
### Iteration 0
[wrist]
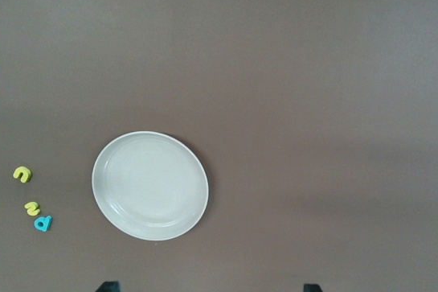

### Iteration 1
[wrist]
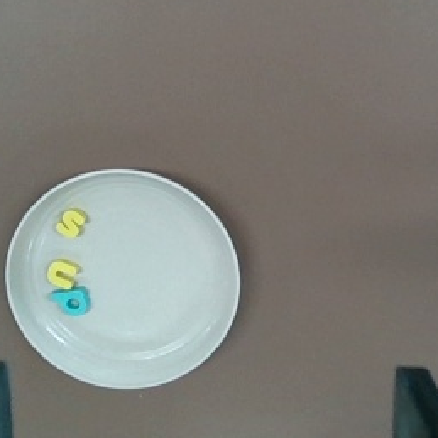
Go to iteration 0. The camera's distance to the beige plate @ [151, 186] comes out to 545 millimeters.
